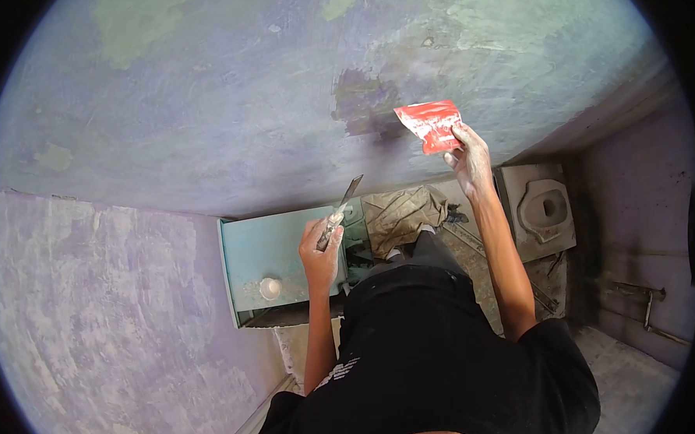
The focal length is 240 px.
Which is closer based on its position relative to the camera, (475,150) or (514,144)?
(475,150)

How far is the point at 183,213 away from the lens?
0.945 metres

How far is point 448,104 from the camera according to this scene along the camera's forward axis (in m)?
0.396

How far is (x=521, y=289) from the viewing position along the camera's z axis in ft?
1.025

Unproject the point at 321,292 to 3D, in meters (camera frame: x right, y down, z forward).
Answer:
(-0.048, 0.136, 0.418)

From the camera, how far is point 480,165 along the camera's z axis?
32.8 cm

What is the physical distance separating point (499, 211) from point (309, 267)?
0.343 m

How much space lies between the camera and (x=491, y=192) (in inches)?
12.97

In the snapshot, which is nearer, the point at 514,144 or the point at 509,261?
the point at 509,261

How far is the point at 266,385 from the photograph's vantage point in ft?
3.868

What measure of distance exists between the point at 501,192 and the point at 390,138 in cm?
107.3

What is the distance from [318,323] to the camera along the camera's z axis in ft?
1.343

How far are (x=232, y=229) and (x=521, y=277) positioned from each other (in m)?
1.154

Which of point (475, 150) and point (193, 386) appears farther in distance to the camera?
point (193, 386)

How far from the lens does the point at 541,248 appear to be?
1.114 meters

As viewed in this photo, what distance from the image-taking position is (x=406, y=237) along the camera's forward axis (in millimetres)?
1429

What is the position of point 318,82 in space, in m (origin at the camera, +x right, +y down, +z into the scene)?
(-0.051, -0.240, 0.376)

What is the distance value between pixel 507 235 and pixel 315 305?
359 millimetres

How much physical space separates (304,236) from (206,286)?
2.930ft

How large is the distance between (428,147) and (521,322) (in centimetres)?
33.0

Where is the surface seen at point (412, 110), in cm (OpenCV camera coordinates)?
(11.9, -19.5, 39.4)
